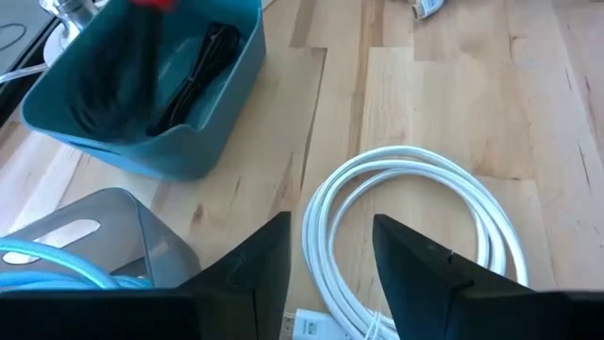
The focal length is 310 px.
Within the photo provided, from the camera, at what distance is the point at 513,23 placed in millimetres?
299

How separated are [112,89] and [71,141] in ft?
0.38

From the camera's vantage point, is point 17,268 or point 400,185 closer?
point 17,268

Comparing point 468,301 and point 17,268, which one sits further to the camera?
point 17,268

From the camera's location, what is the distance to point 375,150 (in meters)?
0.24

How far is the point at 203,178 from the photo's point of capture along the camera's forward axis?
0.27 metres

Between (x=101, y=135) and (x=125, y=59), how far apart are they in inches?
3.24

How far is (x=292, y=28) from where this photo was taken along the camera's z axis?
34.6cm

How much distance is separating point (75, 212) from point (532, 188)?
0.31 meters

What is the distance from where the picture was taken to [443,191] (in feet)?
0.76

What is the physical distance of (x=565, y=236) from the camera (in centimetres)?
20.4

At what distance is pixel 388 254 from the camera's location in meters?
0.09

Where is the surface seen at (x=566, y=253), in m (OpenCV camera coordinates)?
(0.173, 0.053, 0.199)

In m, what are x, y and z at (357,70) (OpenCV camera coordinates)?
(0.052, -0.101, 0.301)

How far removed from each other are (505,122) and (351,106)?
12.8 cm

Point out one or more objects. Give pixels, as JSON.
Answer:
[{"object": "white coiled cable", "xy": [415, 217]}]

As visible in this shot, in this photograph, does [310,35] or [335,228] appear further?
[310,35]

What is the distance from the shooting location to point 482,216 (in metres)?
0.21
